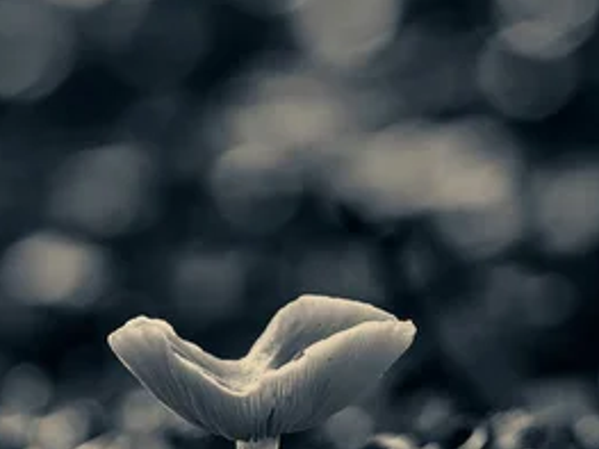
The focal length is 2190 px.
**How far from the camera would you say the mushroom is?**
35.1cm

